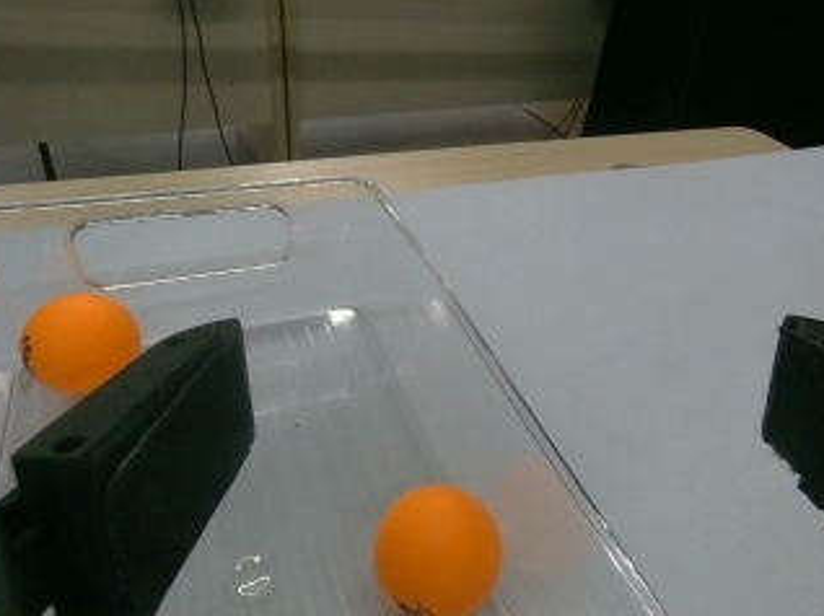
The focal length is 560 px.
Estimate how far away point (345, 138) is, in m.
1.998
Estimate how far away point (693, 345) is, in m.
0.314
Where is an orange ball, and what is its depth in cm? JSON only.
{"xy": [436, 539], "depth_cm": 16.7}
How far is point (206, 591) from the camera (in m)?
0.185
